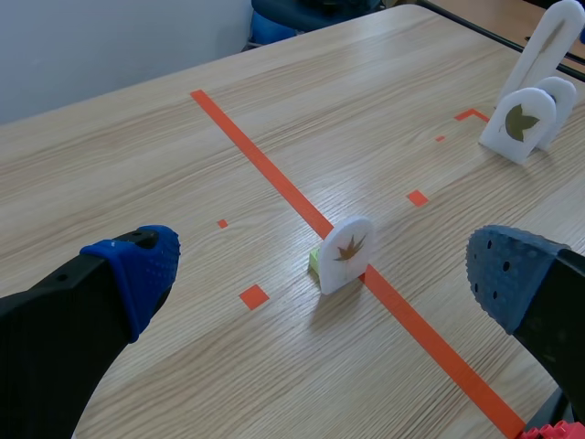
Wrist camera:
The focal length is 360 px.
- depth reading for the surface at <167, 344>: 30.2cm
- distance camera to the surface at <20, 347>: 6.3cm
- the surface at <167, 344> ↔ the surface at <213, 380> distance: 5.1cm
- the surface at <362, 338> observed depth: 31.1cm
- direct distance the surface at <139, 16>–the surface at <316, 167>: 117.0cm
